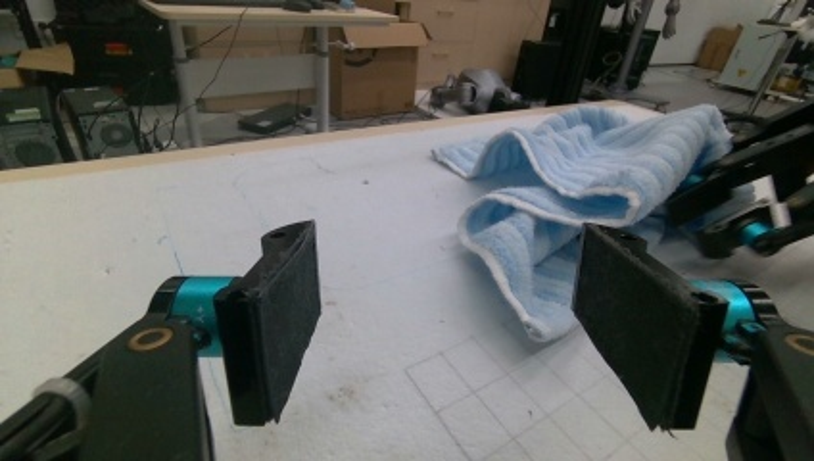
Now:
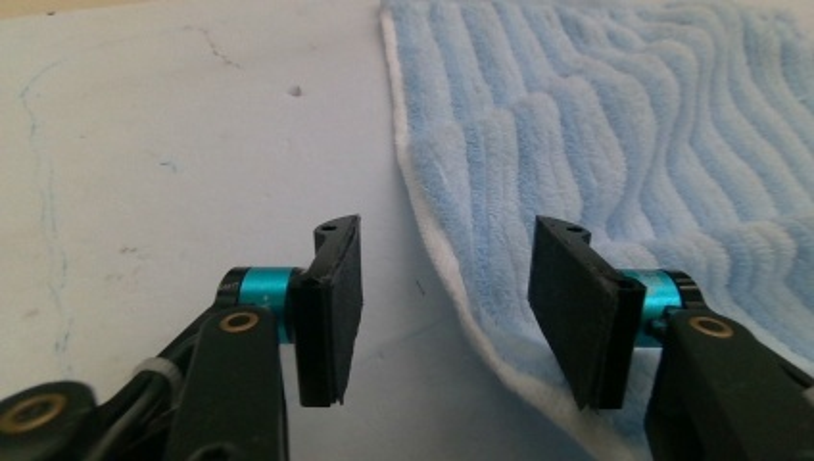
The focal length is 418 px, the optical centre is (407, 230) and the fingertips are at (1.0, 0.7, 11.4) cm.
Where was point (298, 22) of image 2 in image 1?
[360, 154]
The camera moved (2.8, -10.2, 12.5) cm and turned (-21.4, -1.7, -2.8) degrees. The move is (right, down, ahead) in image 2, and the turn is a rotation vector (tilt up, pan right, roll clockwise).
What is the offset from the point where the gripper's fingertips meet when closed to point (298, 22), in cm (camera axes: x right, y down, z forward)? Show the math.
In image 1: (360, 154)
Lens distortion: small
Corrected for the turn = (360, 154) rotated by (21.4, 1.7, 2.8) degrees = (375, -30)
Shift in x = 375 - 298 = 77 px
Pixels from centre = 375 - 407 = -32 px
Depth = (focal length × move right - pixels from centre × move ahead) / shift = (418 × 2.8 - (-32) × 12.5) / 77 = (1170.4 - (-400)) / 77 = 1570.4 / 77 = 20.4 cm
Right of the camera ≈ -5.3 cm
Down from the camera ≈ -10.3 cm
Offset = (right, down, depth) - fingertips = (-5.3, -10.3, 20.4) - (1.0, 0.7, 11.4) = (-6.3, -11.0, 9.0) cm
Between the fingers? no
